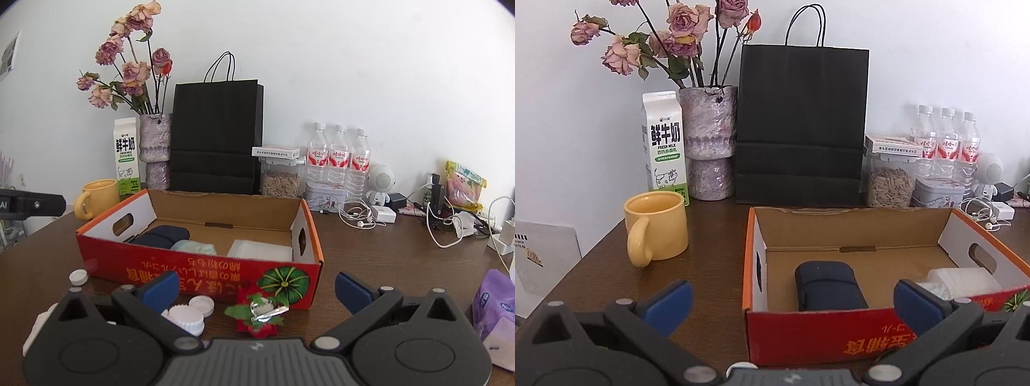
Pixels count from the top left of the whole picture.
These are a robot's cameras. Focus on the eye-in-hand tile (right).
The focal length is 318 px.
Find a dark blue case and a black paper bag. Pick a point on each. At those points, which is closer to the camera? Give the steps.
Dark blue case: pixel (830, 288), depth: about 32.3 cm
Black paper bag: pixel (799, 125), depth: about 60.4 cm
Depths: 32.3 < 60.4
Closer to the camera: dark blue case
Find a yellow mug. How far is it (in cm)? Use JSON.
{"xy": [656, 226], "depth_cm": 40.5}
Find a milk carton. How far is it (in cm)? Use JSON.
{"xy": [665, 146], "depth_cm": 56.0}
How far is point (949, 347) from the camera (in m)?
0.068
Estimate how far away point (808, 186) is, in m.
0.641
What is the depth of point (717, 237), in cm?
50.9
